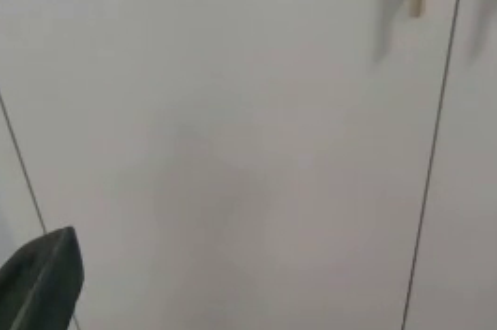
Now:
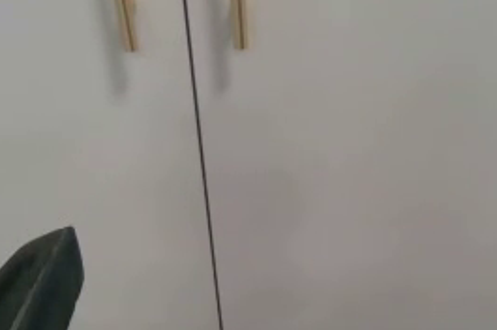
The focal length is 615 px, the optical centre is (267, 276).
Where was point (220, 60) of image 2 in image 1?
[482, 24]
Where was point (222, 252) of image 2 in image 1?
[430, 211]
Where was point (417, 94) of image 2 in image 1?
out of view
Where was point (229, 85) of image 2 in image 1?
[482, 48]
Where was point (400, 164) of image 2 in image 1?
out of view
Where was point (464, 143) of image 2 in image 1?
out of view
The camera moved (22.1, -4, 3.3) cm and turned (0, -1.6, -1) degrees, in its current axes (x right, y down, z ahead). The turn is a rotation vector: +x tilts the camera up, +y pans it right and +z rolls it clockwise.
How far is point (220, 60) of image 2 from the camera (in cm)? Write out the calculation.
In image 1: (482, 24)
Lens distortion: small
Corrected for the turn = (482, 24) rotated by (0, 1.6, 1) degrees = (506, 25)
Disparity in x = 506 - 220 = 286 px
Pixels from centre = 506 - 267 = 239 px
Depth = (focal length · move right - pixels from centre · move ahead) / disparity = (615 · 22.1 - 239 · 3.3) / 286 = (13591.5 - 788.7) / 286 = 12802.8 / 286 = 44.8 cm
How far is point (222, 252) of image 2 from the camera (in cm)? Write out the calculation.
In image 1: (430, 211)
Lens distortion: small
Corrected for the turn = (430, 211) rotated by (0, 1.6, 1) degrees = (450, 214)
Disparity in x = 450 - 222 = 228 px
Pixels from centre = 450 - 267 = 183 px
Depth = (focal length · move right - pixels from centre · move ahead) / disparity = (615 · 22.1 - 183 · 3.3) / 228 = (13591.5 - 603.9) / 228 = 12987.6 / 228 = 57.0 cm
